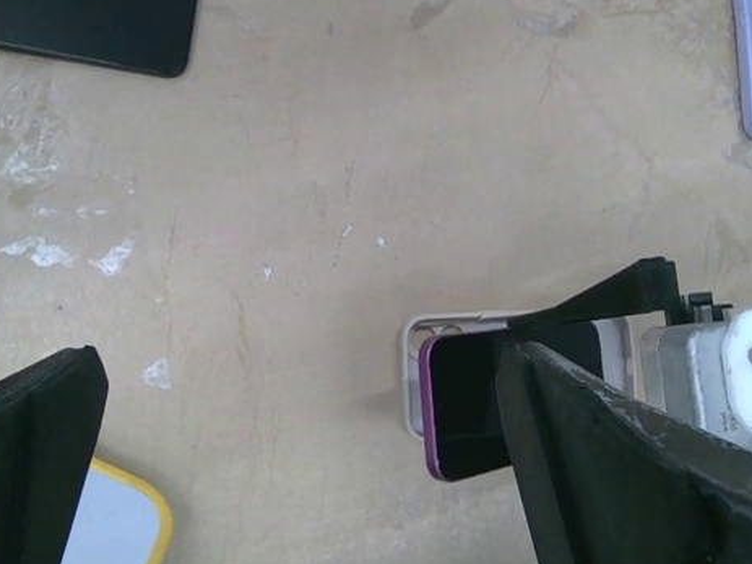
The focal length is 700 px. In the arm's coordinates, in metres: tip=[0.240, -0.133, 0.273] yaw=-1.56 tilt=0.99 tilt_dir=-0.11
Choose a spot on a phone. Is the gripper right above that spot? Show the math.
Phone: pixel (462, 407)
Where the gripper would land: (240, 350)
Gap right in the picture ≈ 0.100 m
Gap up in the picture ≈ -0.026 m
Picture right, in the arm's axes = (cos(yaw), sin(yaw)) = (cos(-1.56), sin(-1.56)) = (0.011, -1.000)
Picture up, in the arm's axes = (-sin(yaw), cos(yaw)) = (1.000, 0.011)
Move = gap right · picture right + gap up · picture up = 0.100 · (0.011, -1.000) + (-0.026) · (1.000, 0.011) = (-0.025, -0.100) m
Target = tip + move = (0.240, -0.133) + (-0.025, -0.100) = (0.215, -0.233) m
Length of the move = √((-0.025)² + (-0.100)²) = 0.103 m
Lined up (within 0.02 m)? 0.103 ≥ 0.02, so no
